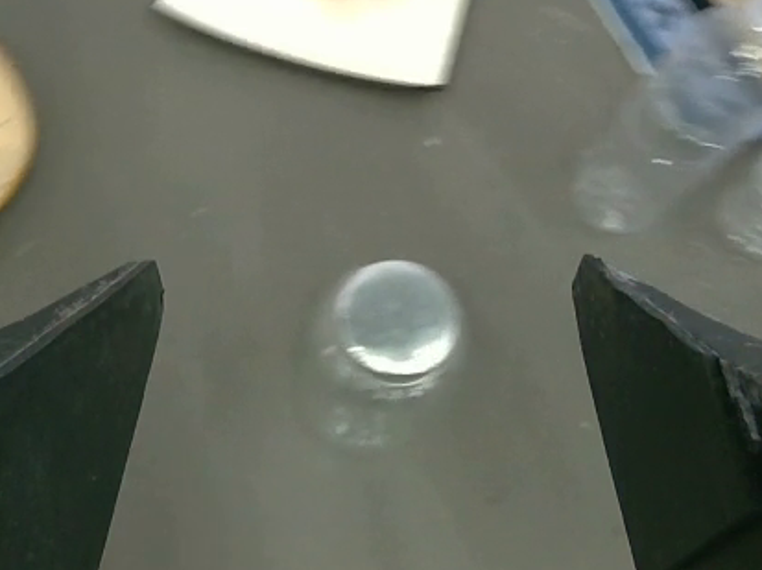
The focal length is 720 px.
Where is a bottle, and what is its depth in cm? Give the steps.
Location: (722, 85)
Edges: (657, 66), (752, 140)
Span in the image = √((752 − 657)² + (140 − 66)²) = 120 px
Actual span ≈ 6.8 cm
Distance from the camera = focal length × actual span / span in the image = 720 × 6.8 / 120 = 40.8 cm
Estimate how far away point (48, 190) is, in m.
0.45
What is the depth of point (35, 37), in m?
0.51
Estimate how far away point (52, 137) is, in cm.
47.2
